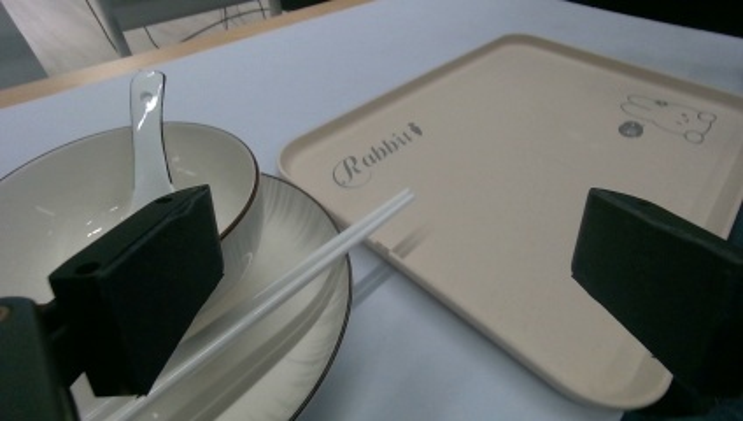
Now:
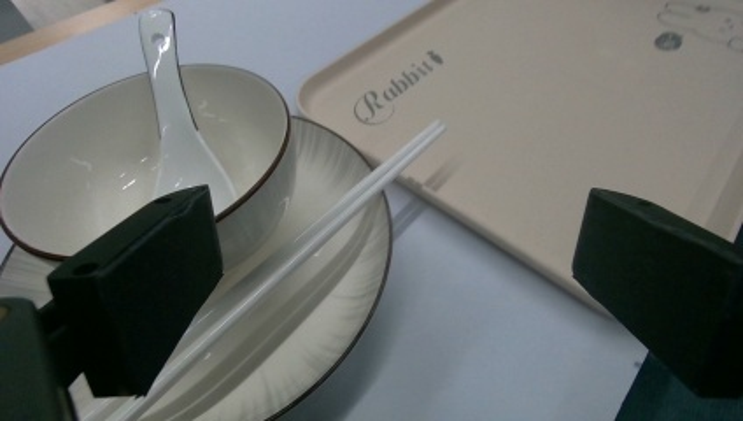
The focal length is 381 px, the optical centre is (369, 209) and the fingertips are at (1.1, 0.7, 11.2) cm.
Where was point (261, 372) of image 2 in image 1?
out of view
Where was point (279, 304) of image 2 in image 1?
[230, 364]
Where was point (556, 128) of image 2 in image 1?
[525, 202]
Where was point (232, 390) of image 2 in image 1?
out of view
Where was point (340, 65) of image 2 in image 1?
[324, 130]
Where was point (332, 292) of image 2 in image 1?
[288, 354]
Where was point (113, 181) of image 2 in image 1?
[77, 228]
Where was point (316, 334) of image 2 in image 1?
[263, 399]
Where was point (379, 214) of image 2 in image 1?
[341, 278]
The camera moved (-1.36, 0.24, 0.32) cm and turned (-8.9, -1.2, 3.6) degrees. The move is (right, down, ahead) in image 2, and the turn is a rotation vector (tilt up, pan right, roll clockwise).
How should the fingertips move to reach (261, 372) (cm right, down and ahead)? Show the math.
Same point in image 1: out of view, so can't triangulate
Depth by eye ≈ 16.2 cm
Right of the camera = (x - centre x) × depth / focal length = (261 - 369) × 16.2 / 381 = -4.6 cm
Down from the camera = (y - centre y) × depth / focal length = (372 - 209) × 16.2 / 381 = 6.9 cm
Offset = (right, down, depth) - fingertips = (-4.6, 6.9, 16.2) - (1.1, 0.7, 11.2) = (-5.7, 6.2, 5.0) cm
Between the fingers? no
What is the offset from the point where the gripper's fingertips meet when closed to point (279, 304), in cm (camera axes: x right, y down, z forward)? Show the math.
Same point in image 1: (230, 364)
Lens distortion: small
Corrected for the turn = (230, 364) rotated by (8.9, 1.2, -3.6) degrees = (253, 305)
Shift in x = 253 - 279 = -26 px
Pixels from centre = 253 - 369 = -116 px
Depth = (focal length × move right - pixels from centre × move ahead) / shift = (381 × (-1.36) - (-116) × 0.32) / (-26) = (-518.16 - (-37.12)) / (-26) = -481.04 / (-26) = 18.5 cm
Right of the camera = (x - centre x) × depth / focal length = (279 - 369) × 18.5 / 381 = -4.4 cm
Down from the camera = (y - centre y) × depth / focal length = (304 - 209) × 18.5 / 381 = 4.6 cm
Offset = (right, down, depth) - fingertips = (-4.4, 4.6, 18.5) - (1.1, 0.7, 11.2) = (-5.5, 3.9, 7.3) cm
Between the fingers? no
